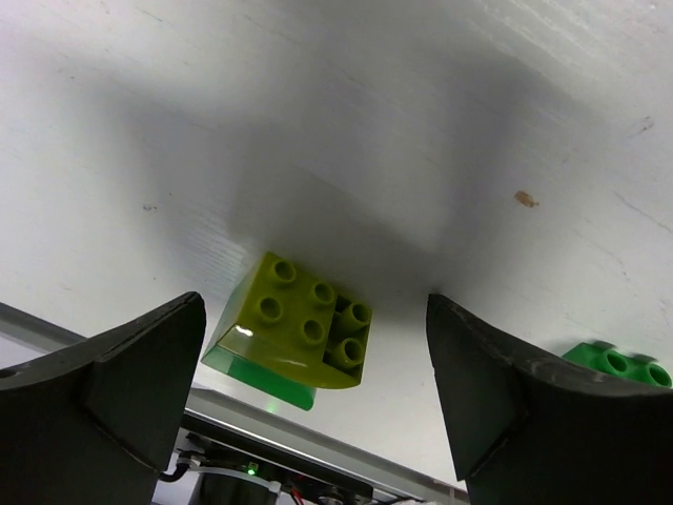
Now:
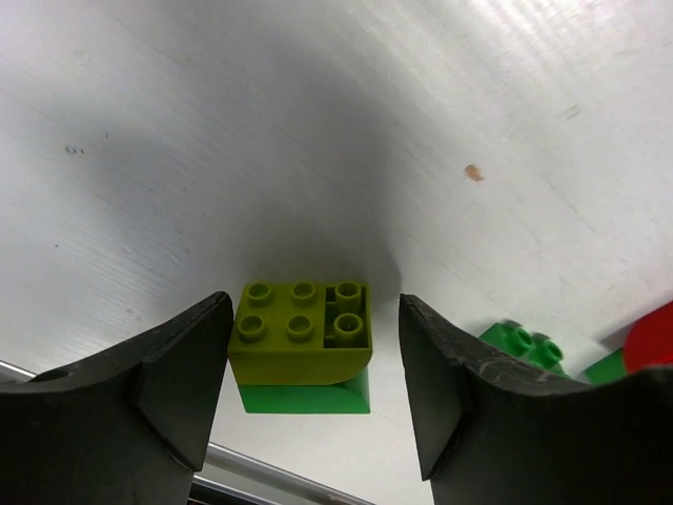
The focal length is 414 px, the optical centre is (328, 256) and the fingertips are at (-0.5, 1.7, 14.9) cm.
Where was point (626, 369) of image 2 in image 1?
out of view
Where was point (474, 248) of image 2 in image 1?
[540, 270]
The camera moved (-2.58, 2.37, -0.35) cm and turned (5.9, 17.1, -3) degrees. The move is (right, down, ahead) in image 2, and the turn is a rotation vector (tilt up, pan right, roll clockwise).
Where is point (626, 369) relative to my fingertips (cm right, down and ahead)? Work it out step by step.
Same point in image 1: out of view, so can't triangulate
Depth by eye ≈ 15.9 cm
Right of the camera ≈ 11.6 cm
Down from the camera ≈ 4.4 cm
From the fingertips = (right, down, depth) − fingertips = (11.6, 4.4, 15.9) − (-0.5, 1.7, 14.9) = (12.1, 2.7, 1.0) cm
Would closing now pinch that exact spot? no
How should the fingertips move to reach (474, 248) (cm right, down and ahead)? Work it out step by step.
Same point in image 1: (540, 270)
Lens distortion: small
With the camera's turn undone = (540, 270) rotated by (-5.9, -17.1, 3) degrees = (400, 317)
Parallax in x = 400 − 474 = -74 px
Pixels from centre = 400 − 328 = 72 px
Depth = (focal length × move right − pixels from centre × move ahead) ÷ parallax = (414 × (-2.58) − 72 × (-0.35)) ÷ (-74) = (-1068.12 − (-25.2)) ÷ (-74) = -1042.92 ÷ (-74) = 14.1 cm
Right of the camera = (x − centre x) × depth ÷ focal length = (474 − 328) × 14.1 ÷ 414 = 5.0 cm
Down from the camera = (y − centre y) × depth ÷ focal length = (248 − 256) × 14.1 ÷ 414 = -0.3 cm
From the fingertips = (right, down, depth) − fingertips = (5.0, -0.3, 14.1) − (-0.5, 1.7, 14.9) = (5.5, -2.0, -0.8) cm
Would closing now pinch that exact spot? no
